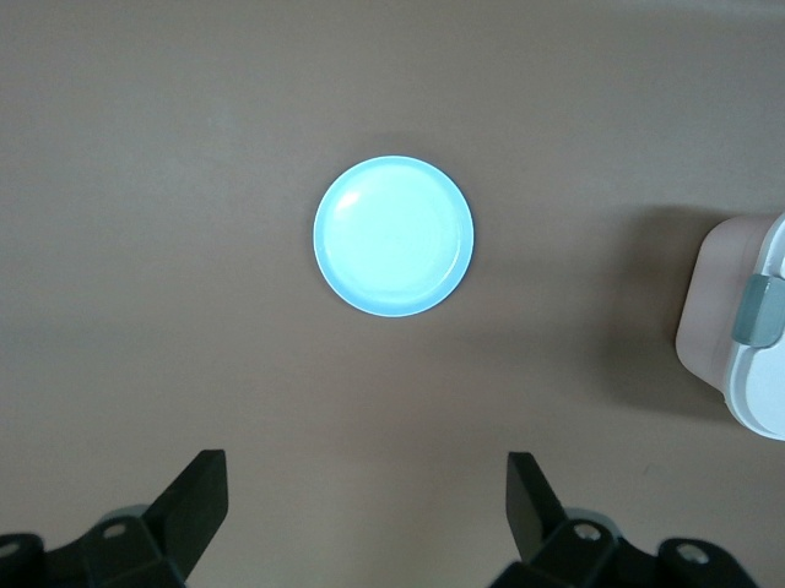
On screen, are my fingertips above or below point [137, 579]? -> above
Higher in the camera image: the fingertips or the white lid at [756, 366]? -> the white lid at [756, 366]
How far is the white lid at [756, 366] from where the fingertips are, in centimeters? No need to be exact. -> 44 centimeters
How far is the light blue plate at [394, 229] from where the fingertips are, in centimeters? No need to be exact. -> 42 centimeters
